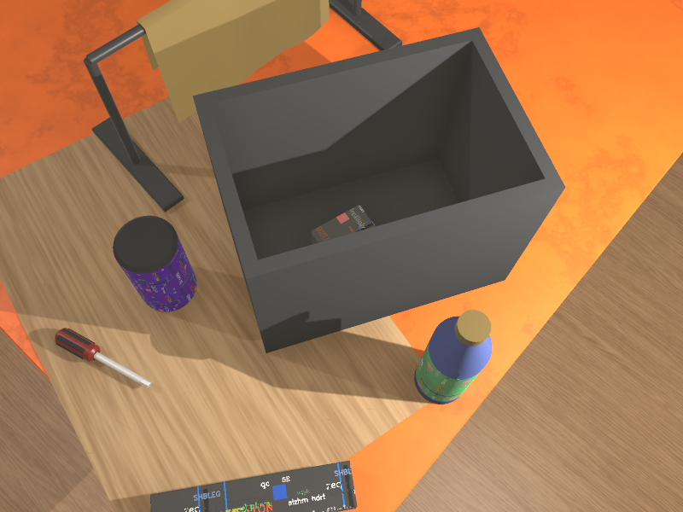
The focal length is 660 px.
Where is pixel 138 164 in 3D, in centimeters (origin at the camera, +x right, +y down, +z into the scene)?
(-25.9, -11.7, 84.3)

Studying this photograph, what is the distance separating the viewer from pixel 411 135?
0.798 m

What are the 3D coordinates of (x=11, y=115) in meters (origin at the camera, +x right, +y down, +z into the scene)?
(-0.442, -0.188, 0.885)

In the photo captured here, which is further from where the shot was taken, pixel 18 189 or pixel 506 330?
pixel 18 189

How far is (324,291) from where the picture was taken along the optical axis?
64.1cm

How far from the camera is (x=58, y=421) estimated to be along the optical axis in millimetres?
1551

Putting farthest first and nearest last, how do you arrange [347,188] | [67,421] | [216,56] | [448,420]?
[67,421] > [347,188] > [216,56] > [448,420]

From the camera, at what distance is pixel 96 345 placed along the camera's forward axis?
740mm

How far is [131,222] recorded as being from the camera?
26.96 inches

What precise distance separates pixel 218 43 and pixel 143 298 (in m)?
0.310

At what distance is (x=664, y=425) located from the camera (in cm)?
158.6

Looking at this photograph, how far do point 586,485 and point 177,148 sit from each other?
4.001 ft

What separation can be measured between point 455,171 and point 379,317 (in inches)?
8.19

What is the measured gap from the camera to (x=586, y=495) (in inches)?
59.61

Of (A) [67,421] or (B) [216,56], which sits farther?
(A) [67,421]

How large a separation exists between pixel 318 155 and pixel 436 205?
172mm

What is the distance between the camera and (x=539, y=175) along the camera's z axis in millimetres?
615

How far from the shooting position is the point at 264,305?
24.48 inches

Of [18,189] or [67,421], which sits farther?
[67,421]

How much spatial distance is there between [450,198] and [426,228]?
0.898 ft

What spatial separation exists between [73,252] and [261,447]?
331 millimetres

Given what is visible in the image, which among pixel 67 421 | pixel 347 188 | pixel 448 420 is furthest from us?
pixel 67 421

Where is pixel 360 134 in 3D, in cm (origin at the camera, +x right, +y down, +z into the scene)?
(2.2, -14.0, 76.1)
